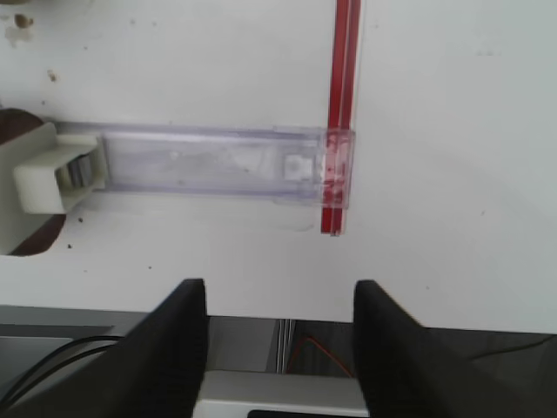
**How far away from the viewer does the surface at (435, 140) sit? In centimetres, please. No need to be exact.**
Around 19 centimetres.

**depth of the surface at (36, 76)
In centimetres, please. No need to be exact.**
Around 19 centimetres.

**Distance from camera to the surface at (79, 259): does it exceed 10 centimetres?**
Yes.

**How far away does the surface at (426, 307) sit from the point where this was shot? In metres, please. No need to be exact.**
Around 0.23 metres.

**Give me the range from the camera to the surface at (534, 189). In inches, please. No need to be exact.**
Around 8 inches.

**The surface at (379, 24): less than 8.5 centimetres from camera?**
No.

